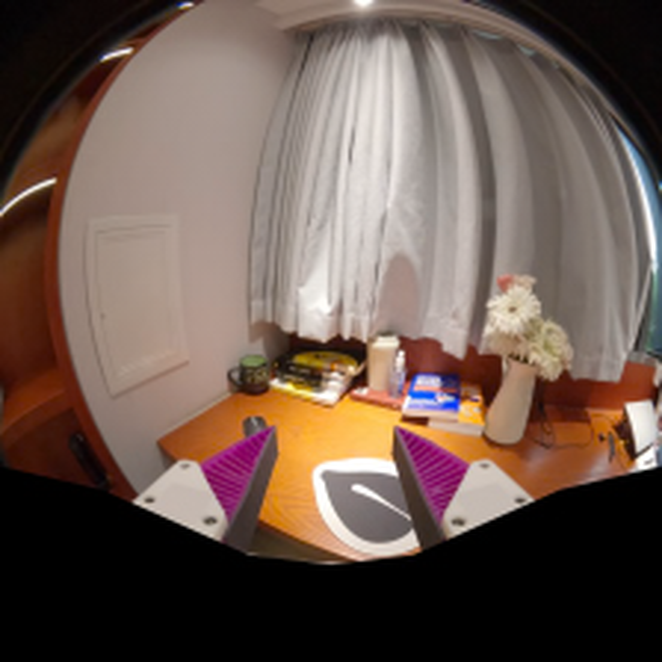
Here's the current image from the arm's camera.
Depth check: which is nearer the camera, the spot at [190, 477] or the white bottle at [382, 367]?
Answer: That would be the spot at [190, 477].
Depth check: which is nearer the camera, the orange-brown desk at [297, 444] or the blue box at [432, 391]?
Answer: That would be the orange-brown desk.
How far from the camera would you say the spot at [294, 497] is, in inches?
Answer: Somewhere near 15.6 in.
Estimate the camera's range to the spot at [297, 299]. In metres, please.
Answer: The camera is 0.663 m from the spot at [297, 299].
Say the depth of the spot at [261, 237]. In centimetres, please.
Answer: About 71.4 cm.
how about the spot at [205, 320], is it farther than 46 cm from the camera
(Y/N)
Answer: Y
